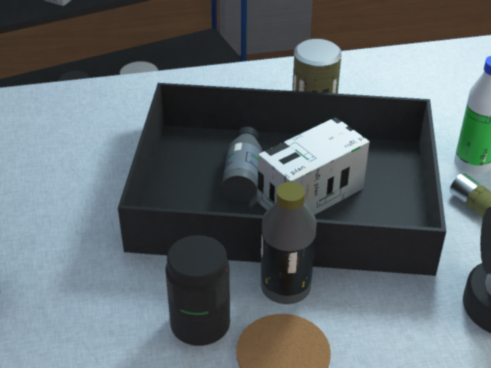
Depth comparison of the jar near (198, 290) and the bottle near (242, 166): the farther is the bottle.
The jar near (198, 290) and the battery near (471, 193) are 16.2 inches apart.
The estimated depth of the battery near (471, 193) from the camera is 40.8 inches.
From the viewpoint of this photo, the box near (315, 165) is 39.0 inches away.
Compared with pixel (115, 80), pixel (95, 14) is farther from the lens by 63.7 inches.
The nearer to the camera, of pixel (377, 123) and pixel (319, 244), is pixel (319, 244).
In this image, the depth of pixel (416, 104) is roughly 43.9 inches.
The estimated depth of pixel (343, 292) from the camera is 37.3 inches.
